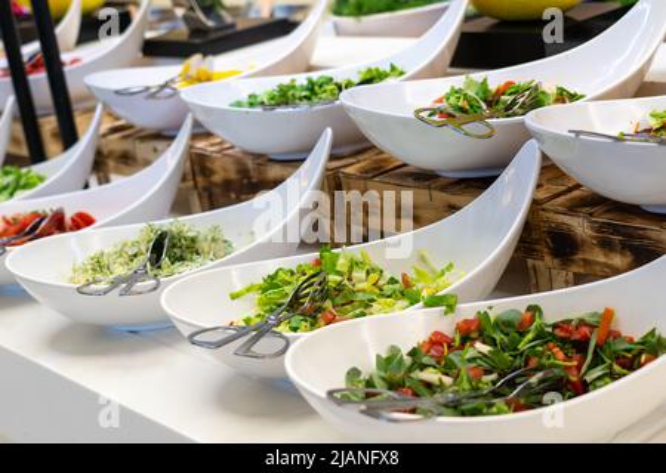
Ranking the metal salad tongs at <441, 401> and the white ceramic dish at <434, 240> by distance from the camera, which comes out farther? the white ceramic dish
